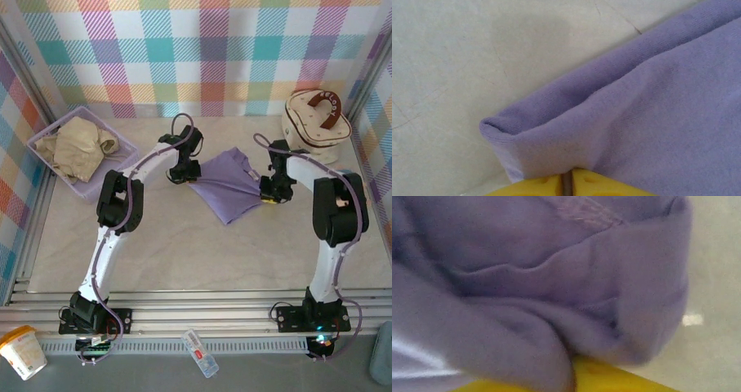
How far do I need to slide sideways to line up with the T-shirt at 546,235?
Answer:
left: 0.2 inches
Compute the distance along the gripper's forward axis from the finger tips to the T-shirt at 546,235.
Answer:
about 0.4 inches
